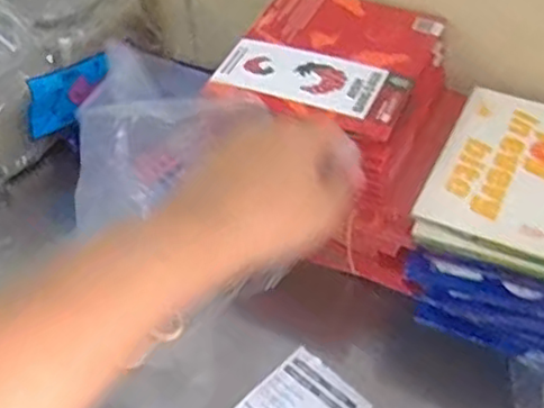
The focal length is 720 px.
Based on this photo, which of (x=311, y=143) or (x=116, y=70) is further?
(x=116, y=70)

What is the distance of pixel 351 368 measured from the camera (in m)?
0.68

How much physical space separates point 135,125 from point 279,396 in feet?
0.84

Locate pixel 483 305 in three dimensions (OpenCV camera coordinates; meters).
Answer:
(0.173, 0.083, 0.591)

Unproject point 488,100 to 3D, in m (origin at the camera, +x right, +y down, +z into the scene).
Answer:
(0.191, -0.091, 0.636)

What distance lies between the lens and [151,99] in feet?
1.97

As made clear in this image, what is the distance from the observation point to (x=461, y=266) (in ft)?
1.88

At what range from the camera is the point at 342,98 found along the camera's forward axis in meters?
0.58

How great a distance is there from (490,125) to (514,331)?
0.571 ft

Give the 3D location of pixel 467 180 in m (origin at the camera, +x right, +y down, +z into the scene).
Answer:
(0.156, -0.019, 0.575)

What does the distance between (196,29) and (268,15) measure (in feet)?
0.53

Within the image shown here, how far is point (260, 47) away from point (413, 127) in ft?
0.49

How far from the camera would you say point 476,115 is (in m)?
0.63

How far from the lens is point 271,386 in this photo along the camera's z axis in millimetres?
582

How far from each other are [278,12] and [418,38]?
0.13 meters

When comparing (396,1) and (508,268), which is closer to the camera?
(508,268)

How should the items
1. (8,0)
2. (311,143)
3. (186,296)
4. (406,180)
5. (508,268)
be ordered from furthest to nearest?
1. (8,0)
2. (406,180)
3. (508,268)
4. (311,143)
5. (186,296)

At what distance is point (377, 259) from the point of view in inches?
24.78

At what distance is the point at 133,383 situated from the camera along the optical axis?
0.57 m

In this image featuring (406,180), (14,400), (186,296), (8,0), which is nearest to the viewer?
(14,400)

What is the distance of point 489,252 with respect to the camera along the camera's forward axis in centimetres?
54.2

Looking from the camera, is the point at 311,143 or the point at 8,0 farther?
the point at 8,0

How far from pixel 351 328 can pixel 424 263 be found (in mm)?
122
